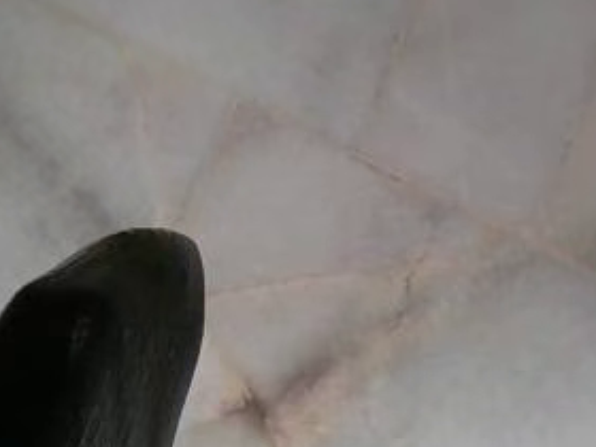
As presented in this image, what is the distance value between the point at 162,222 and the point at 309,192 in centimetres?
12.9

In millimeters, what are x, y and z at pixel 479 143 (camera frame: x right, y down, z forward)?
(142, -63, 659)

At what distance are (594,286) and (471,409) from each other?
0.136 m

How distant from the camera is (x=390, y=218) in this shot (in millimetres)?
678

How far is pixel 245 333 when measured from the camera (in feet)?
2.348

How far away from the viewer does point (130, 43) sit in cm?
74.6

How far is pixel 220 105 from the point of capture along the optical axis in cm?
72.1

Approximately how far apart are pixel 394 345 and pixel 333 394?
6.5 centimetres

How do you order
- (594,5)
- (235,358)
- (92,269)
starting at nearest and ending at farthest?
(92,269) → (594,5) → (235,358)

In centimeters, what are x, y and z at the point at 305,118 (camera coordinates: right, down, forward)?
(0.7, -8.6, 70.0)

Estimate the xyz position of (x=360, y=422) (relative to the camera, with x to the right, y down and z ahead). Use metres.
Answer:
(0.051, 0.159, 0.692)

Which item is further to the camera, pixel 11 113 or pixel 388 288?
pixel 11 113

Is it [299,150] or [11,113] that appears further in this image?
[11,113]

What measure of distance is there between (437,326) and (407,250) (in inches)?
2.54

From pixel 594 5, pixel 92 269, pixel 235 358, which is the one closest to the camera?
pixel 92 269

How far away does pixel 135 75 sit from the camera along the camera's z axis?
2.444 feet

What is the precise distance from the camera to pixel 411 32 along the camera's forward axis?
2.211 ft

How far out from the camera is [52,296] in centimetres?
7.9

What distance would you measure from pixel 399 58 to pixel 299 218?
151 mm

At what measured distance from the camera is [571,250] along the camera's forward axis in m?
0.641

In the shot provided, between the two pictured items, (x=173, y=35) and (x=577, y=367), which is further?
(x=173, y=35)

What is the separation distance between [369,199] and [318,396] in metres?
0.165

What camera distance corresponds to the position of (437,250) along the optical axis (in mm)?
669
